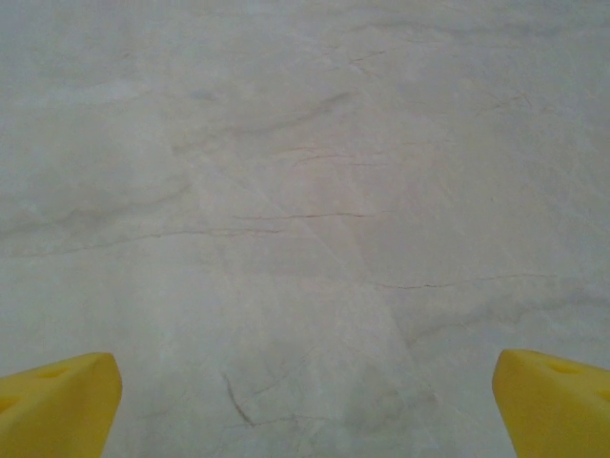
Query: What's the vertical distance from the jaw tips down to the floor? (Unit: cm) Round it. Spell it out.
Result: six centimetres
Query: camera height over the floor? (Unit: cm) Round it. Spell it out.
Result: sixteen centimetres
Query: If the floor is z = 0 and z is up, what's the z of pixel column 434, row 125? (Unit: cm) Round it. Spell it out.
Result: zero centimetres
